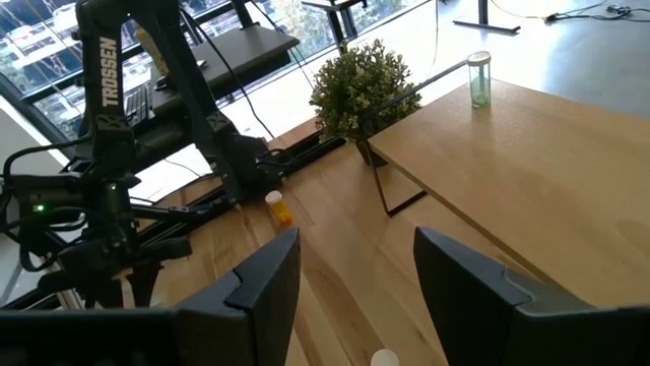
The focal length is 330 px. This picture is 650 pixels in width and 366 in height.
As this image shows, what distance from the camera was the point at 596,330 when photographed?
43 mm

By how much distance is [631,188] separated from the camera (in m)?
0.26

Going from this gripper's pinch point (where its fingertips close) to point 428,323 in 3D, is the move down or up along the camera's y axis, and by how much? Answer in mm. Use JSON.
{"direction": "down", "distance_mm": 145}

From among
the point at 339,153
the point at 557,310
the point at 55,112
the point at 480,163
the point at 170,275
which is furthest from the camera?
the point at 55,112

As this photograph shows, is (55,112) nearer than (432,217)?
No

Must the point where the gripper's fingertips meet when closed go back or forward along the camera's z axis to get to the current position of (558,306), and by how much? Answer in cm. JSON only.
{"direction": "back", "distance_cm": 5.1}

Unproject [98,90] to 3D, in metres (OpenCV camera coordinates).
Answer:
(-0.314, -0.124, 0.439)

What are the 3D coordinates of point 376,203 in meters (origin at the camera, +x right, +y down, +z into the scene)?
(0.077, 0.035, 0.559)

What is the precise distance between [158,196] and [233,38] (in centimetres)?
74.9

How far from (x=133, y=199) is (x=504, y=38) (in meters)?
2.95

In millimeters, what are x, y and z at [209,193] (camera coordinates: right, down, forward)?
(-267, 23, 725)

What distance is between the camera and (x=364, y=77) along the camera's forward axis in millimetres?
499

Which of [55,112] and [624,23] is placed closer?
[624,23]

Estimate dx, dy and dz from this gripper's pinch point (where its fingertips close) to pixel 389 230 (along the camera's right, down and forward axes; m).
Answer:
(0.080, 0.054, 0.399)

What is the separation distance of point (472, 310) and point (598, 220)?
0.25 m

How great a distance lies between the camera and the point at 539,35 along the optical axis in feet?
8.33

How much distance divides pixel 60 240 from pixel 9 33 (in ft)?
10.80

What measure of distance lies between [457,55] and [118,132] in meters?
2.83

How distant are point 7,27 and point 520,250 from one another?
387.7 cm

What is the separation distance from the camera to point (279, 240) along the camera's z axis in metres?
0.09

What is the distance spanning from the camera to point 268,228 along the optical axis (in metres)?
0.60

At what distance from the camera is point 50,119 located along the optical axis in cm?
305.9

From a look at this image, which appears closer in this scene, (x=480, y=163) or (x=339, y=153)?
(x=480, y=163)

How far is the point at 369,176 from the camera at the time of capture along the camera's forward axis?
0.62 metres

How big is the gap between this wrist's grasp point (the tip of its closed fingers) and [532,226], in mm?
222

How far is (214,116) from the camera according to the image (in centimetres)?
59.6

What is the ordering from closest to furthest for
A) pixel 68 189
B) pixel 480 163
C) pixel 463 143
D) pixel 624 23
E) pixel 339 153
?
pixel 480 163
pixel 463 143
pixel 68 189
pixel 339 153
pixel 624 23
